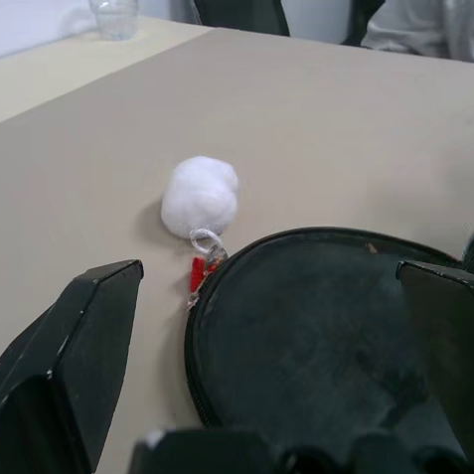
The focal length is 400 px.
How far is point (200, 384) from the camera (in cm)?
18.6
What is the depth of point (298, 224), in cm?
29.1
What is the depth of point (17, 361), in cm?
6.1
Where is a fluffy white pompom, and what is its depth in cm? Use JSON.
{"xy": [201, 196], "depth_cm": 26.2}
